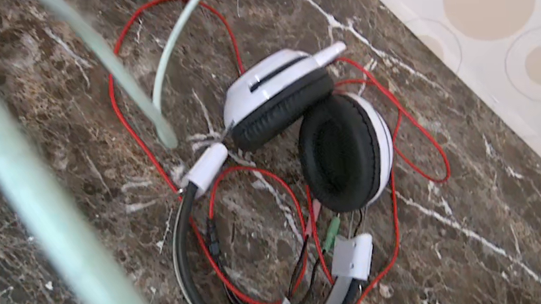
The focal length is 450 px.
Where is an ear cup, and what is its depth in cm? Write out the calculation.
Pixel: (338, 136)
Edge pixels: (331, 95), (350, 211)
Size in the image = sqrt((350 - 331)^2 + (211 - 95)^2) = 118 px
True size: about 9.4 cm
Distance from the camera = focal length * true size / size in the image = 450 * 9.4 / 118 = 35.8 cm
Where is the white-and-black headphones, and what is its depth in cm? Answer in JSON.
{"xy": [286, 90], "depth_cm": 34.6}
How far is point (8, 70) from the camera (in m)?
0.35
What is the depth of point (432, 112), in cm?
55.6
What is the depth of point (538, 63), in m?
0.55
